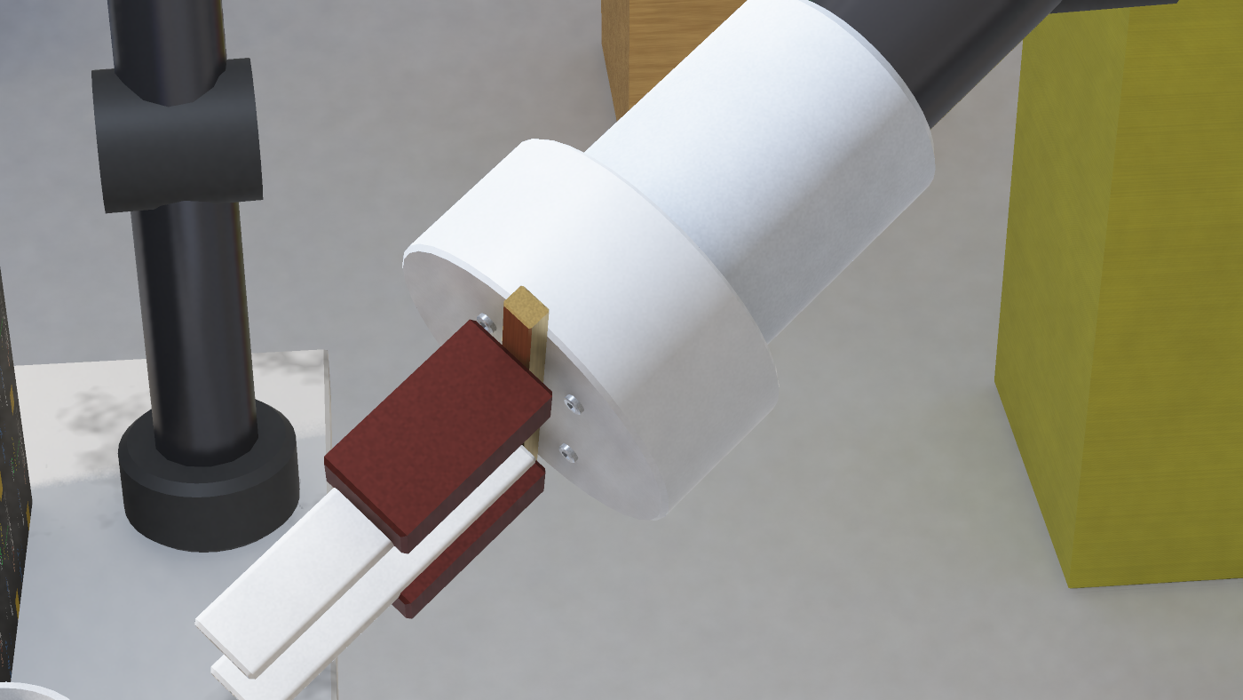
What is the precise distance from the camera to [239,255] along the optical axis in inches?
45.78

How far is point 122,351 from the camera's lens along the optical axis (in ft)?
9.189

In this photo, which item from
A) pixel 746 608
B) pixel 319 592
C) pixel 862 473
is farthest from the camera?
pixel 862 473

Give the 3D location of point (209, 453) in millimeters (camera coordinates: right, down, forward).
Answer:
(-167, 42, 1196)

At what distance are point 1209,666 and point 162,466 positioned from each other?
1.401m

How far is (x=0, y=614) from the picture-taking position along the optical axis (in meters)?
1.120

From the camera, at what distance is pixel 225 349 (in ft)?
3.851

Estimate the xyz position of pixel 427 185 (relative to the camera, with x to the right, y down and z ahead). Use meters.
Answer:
(-0.201, -0.171, 3.060)

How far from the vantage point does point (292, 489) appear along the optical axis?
122.0cm

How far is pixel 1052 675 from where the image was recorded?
2.403 metres

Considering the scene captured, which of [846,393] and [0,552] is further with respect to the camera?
[846,393]

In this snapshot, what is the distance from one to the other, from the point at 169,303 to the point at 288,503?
4.32 inches

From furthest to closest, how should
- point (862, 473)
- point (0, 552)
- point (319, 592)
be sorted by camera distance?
point (862, 473)
point (0, 552)
point (319, 592)

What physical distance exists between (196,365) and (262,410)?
66 millimetres

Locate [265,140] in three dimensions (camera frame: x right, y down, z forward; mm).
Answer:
(-379, -222, 3138)

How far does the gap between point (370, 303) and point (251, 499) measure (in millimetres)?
1679

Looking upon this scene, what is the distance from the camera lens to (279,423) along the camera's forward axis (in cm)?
122.5

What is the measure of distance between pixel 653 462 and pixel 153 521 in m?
0.607

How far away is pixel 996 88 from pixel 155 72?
7.265ft

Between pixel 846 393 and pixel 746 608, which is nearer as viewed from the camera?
pixel 746 608

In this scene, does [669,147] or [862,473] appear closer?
[669,147]

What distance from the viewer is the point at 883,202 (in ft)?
2.181

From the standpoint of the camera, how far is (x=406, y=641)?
2.440 meters
